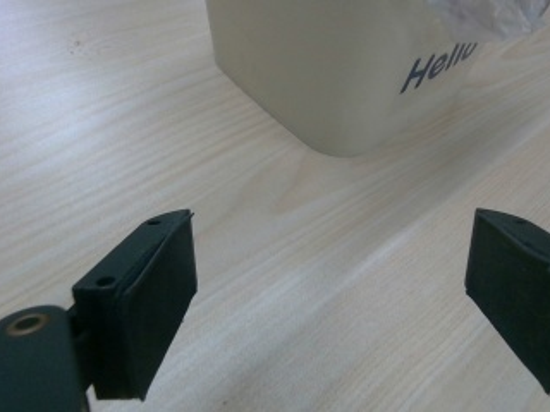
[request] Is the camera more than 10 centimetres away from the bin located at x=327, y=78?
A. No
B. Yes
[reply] B.
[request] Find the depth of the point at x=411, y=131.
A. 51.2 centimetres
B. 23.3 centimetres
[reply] B.
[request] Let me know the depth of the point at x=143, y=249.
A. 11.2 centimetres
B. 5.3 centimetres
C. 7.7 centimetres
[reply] C.
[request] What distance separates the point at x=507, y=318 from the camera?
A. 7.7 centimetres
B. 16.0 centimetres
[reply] A.
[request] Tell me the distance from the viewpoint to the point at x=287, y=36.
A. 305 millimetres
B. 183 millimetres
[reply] B.
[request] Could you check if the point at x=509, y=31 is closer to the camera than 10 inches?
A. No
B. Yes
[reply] B.
